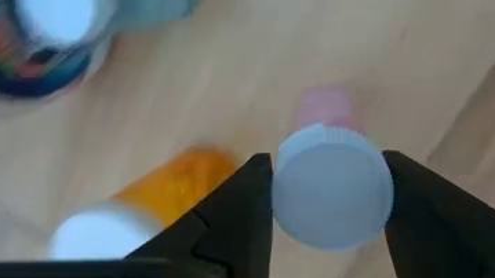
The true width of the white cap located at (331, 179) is 2.5 cm.
